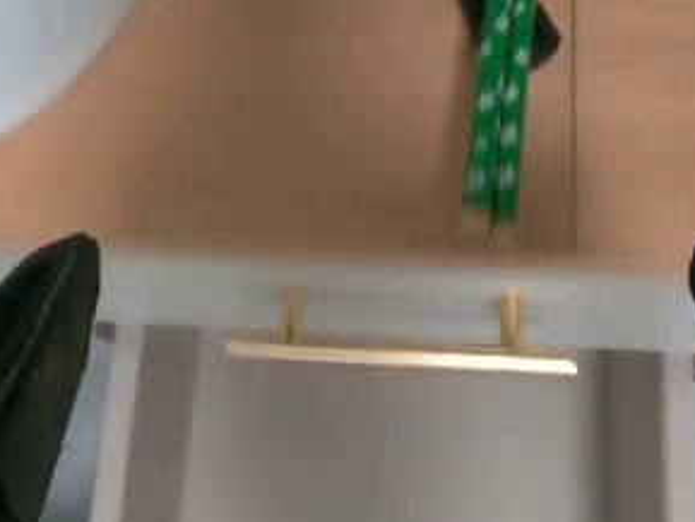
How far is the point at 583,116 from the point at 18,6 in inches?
6.45

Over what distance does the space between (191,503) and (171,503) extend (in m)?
0.028

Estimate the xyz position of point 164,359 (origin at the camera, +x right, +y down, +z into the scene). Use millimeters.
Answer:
(-125, 68, 534)

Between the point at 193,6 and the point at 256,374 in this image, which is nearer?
the point at 193,6

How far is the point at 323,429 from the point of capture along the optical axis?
0.609m

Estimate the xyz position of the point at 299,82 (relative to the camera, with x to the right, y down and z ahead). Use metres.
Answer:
(-0.015, -0.056, 0.251)

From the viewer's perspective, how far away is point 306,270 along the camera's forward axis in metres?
0.237

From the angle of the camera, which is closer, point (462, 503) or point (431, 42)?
point (431, 42)

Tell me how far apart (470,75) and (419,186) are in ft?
0.133

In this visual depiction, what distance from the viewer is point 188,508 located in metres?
0.585

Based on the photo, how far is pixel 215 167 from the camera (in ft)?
0.803

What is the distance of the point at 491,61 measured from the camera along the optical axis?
235mm

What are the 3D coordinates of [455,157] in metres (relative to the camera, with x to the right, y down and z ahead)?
(0.033, -0.031, 0.239)

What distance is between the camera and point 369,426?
1.995 ft

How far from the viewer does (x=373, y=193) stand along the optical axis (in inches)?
9.38

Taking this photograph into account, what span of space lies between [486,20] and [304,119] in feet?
0.208

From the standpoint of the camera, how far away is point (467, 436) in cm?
60.3

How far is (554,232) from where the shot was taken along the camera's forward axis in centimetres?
23.1

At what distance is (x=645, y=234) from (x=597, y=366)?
1.296ft

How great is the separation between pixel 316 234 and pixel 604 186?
87 mm
